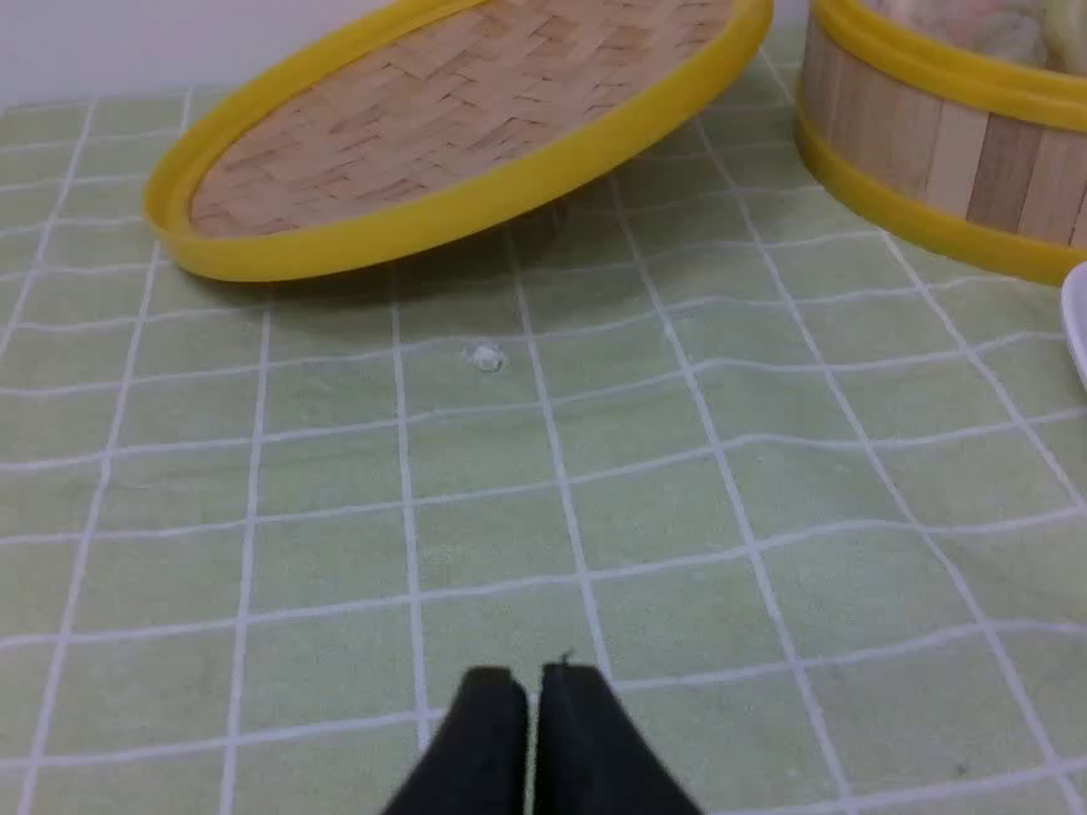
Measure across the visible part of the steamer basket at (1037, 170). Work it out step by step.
True size ≈ 7.1 cm
Edges: (1029, 277), (1070, 76)
Size in pixels = √((1070 − 1029)² + (277 − 76)²) = 205 px
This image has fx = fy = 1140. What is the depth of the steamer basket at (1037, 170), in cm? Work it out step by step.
Depth = focal length × true size ÷ size in pixels = 1140 × 7.1 ÷ 205 = 39.5 cm
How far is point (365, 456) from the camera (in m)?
0.365
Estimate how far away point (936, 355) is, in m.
0.383
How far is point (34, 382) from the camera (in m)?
0.408
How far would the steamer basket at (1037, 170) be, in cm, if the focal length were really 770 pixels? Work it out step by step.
Depth = focal length × true size ÷ size in pixels = 770 × 7.1 ÷ 205 = 26.7 cm
